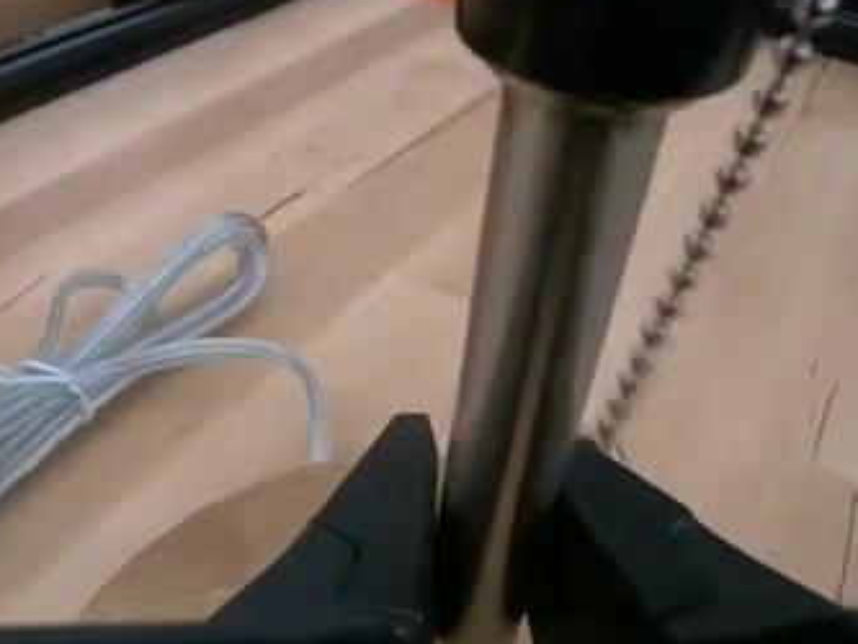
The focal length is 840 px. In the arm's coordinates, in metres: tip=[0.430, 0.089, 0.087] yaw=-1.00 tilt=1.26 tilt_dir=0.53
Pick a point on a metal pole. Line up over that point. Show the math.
Metal pole: pixel (498, 436)
Spot straight below the gripper: below the image
Gap right in the image ≈ -0.005 m
Gap up in the image ≈ -0.025 m (as if seen from straight overhead; perspective puts the point's pixel above the landing spot)
Image right, in the arm's axes = (cos(yaw), sin(yaw)) = (cos(-1.00), sin(-1.00)) = (0.540, -0.841)
Image up, in the arm's axes = (-sin(yaw), cos(yaw)) = (0.841, 0.540)
Move = gap right × image right + gap up × image up = -0.005 × (0.540, -0.841) + (-0.025) × (0.841, 0.540) = (-0.024, -0.009) m
Target = tip + move = (0.430, 0.089) + (-0.024, -0.009) = (0.406, 0.080) m
Length of the move = √((-0.024)² + (-0.009)²) = 0.026 m
Lined up to begin with (within 0.02 m)? 0.026 ≥ 0.02, so no
